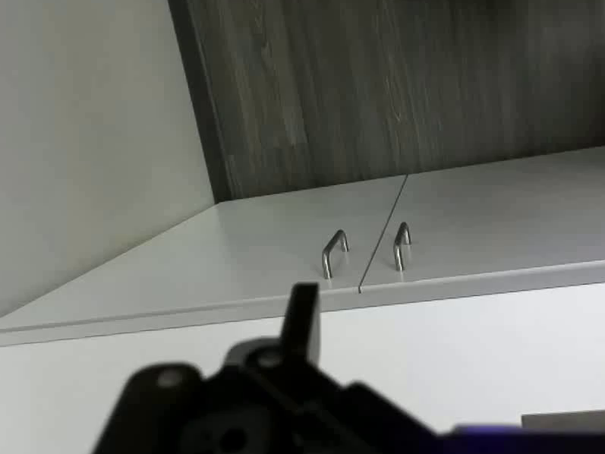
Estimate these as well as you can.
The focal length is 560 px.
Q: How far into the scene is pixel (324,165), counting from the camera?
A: About 136.8cm
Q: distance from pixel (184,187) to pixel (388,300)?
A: About 79.2cm
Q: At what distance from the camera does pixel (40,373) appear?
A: About 58.7cm
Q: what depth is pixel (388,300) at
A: About 50.8cm
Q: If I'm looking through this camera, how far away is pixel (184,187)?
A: About 121.3cm
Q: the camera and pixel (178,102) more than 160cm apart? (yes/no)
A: No
